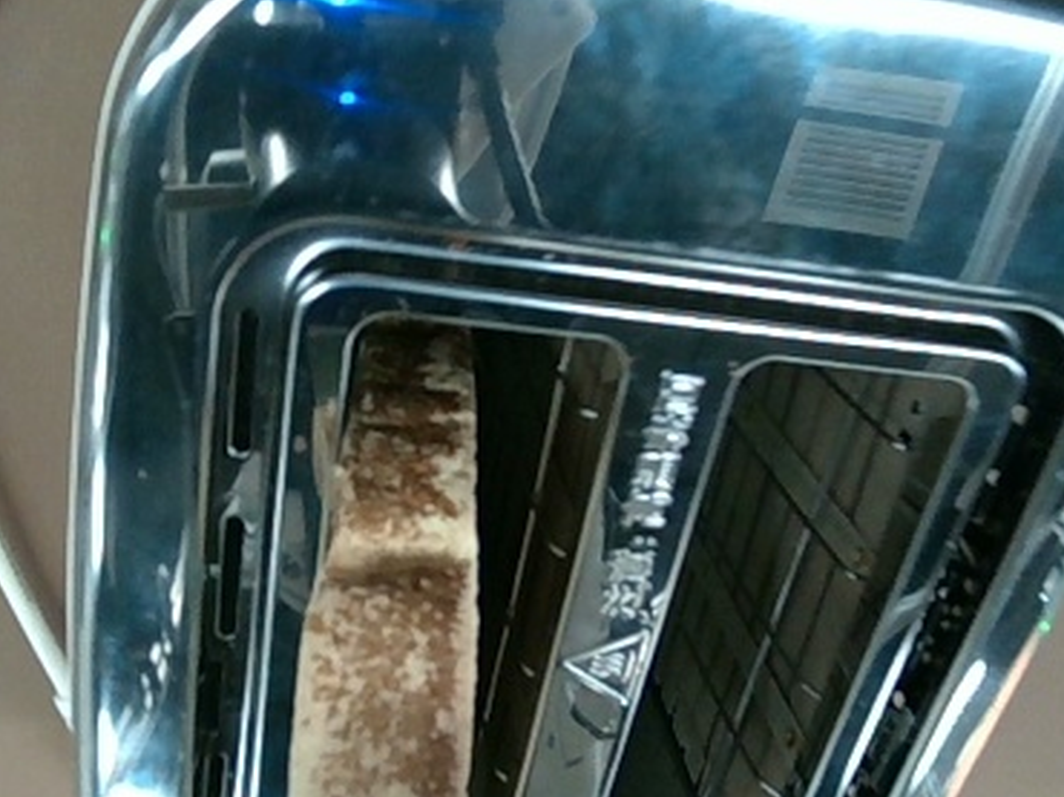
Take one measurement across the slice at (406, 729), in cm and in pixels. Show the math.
Physical size ≈ 2.1 cm
Opposite edges: (291, 721), (472, 734)
Apparent size = √((472 − 291)² + (734 − 721)²) = 181 px
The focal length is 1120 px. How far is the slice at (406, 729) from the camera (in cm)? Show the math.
Depth = focal length × physical size / apparent size = 1120 × 2.1 / 181 = 13.0 cm
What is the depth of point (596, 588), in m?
0.17
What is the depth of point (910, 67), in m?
0.13
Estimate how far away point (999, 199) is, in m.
0.14
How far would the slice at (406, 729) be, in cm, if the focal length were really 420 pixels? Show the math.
Depth = focal length × physical size / apparent size = 420 × 2.1 / 181 = 4.9 cm
